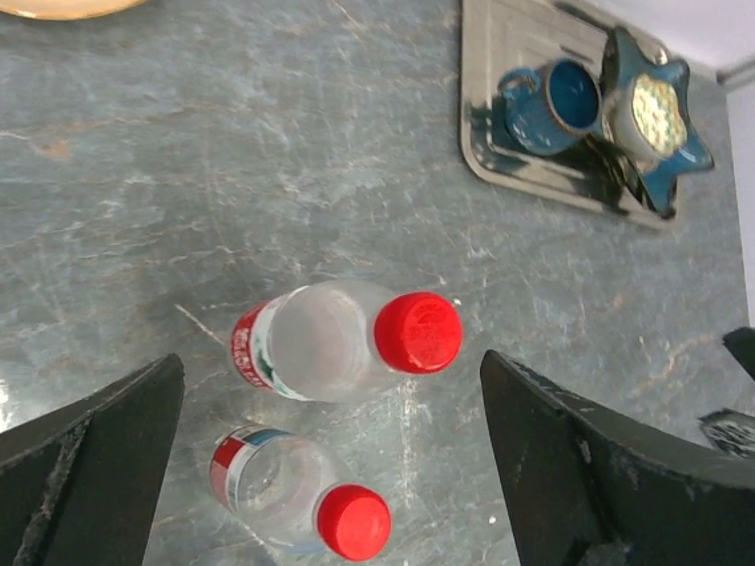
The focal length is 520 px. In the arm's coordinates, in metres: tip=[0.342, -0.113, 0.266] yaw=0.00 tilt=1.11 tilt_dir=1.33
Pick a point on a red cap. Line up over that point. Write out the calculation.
Red cap: pixel (419, 326)
Spot straight below the gripper: (185, 383)
Offset right in the picture ≈ 0.048 m
Offset up in the picture ≈ 0.017 m
Picture right, in the arm's axes = (cos(yaw), sin(yaw)) = (cos(0.00), sin(0.00)) = (1.000, 0.000)
Picture up, in the arm's axes = (-sin(yaw), cos(yaw)) = (0.000, 1.000)
Move = offset right · picture right + offset up · picture up = 0.048 · (1.000, 0.000) + 0.017 · (0.000, 1.000) = (0.048, 0.017) m
New position = tip + move = (0.342, -0.113) + (0.048, 0.017) = (0.390, -0.096) m
Length of the move = √(0.048² + 0.017²) = 0.051 m
Lined up already (within 0.02 m)? 0.051 ≥ 0.02, so no
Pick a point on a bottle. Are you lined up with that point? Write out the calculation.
Bottle: pixel (281, 481)
Spot straight below the gripper: (185, 383)
Offset right in the picture ≈ 0.032 m
Offset up in the picture ≈ -0.053 m
Picture right, in the arm's axes = (cos(yaw), sin(yaw)) = (cos(0.00), sin(0.00)) = (1.000, 0.000)
Picture up, in the arm's axes = (-sin(yaw), cos(yaw)) = (0.000, 1.000)
Move = offset right · picture right + offset up · picture up = 0.032 · (1.000, 0.000) + (-0.053) · (0.000, 1.000) = (0.032, -0.053) m
New position = tip + move = (0.342, -0.113) + (0.032, -0.053) = (0.374, -0.166) m
Length of the move = √(0.032² + (-0.053)²) = 0.062 m
Lined up (within 0.02 m)? 0.062 ≥ 0.02, so no
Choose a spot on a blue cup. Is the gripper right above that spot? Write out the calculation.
Blue cup: pixel (552, 102)
Spot straight below the gripper: (185, 383)
Offset right in the picture ≈ 0.312 m
Offset up in the picture ≈ 0.262 m
Picture right, in the arm's axes = (cos(yaw), sin(yaw)) = (cos(0.00), sin(0.00)) = (1.000, 0.000)
Picture up, in the arm's axes = (-sin(yaw), cos(yaw)) = (0.000, 1.000)
Move = offset right · picture right + offset up · picture up = 0.312 · (1.000, 0.000) + 0.262 · (0.000, 1.000) = (0.312, 0.262) m
New position = tip + move = (0.342, -0.113) + (0.312, 0.262) = (0.654, 0.149) m
Length of the move = √(0.312² + 0.262²) = 0.407 m
Lined up (within 0.02 m)? 0.407 ≥ 0.02, so no
